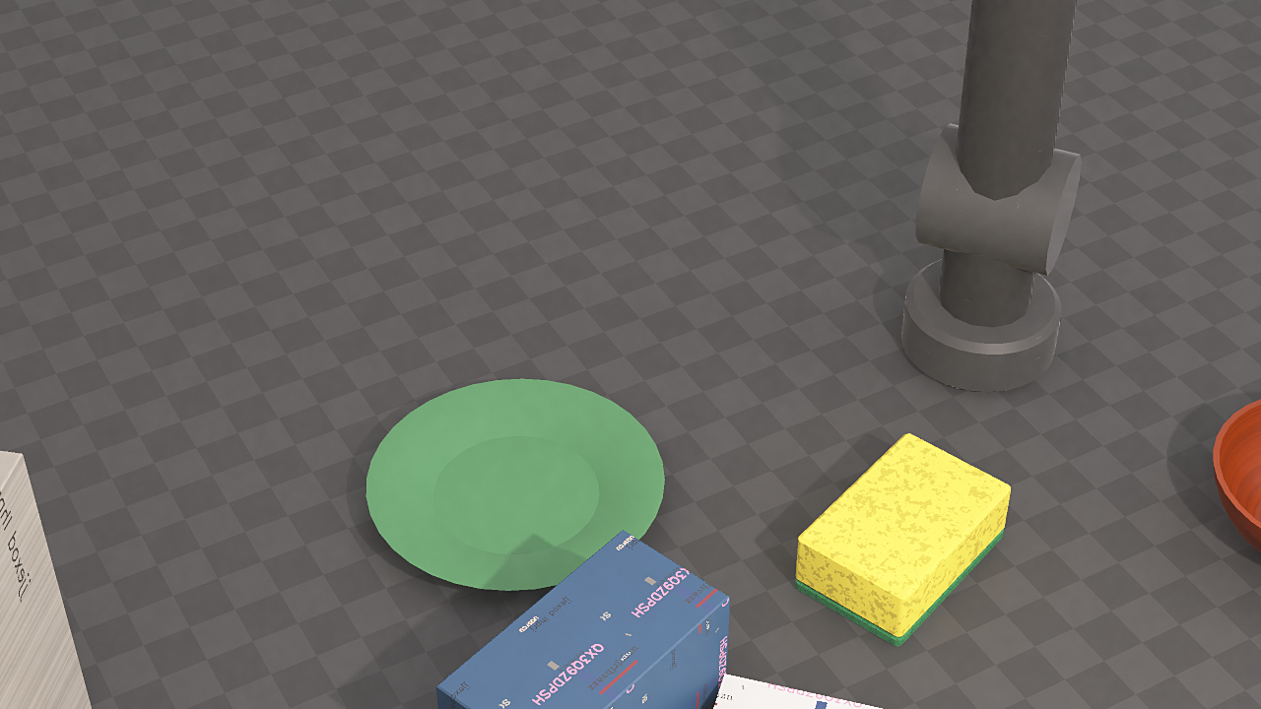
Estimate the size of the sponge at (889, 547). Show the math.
Physical size ≈ 10.2 cm
Edge pixels: (832, 609), (969, 463)
Size in pixels = sqrt((969 - 832)^2 + (609 - 463)^2) = 200 px
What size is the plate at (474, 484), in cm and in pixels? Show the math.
Physical size ≈ 15.1 cm
Edge pixels: (366, 484), (663, 484)
Size in pixels = 663 - 366 = 297 px
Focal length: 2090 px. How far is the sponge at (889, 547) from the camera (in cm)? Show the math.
Distance = focal length * physical size / size in pixels = 2090 * 10.2 / 200 = 106.6 cm
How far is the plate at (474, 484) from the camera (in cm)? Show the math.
Distance = focal length * physical size / size in pixels = 2090 * 15.1 / 297 = 106.3 cm
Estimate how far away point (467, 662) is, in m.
0.906
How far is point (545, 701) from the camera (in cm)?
89.0
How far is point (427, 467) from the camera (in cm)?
108.0
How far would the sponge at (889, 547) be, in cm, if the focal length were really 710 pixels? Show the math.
Distance = focal length * physical size / size in pixels = 710 * 10.2 / 200 = 36.2 cm
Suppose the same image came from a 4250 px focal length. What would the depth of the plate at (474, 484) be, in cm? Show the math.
Distance = focal length * physical size / size in pixels = 4250 * 15.1 / 297 = 216.1 cm
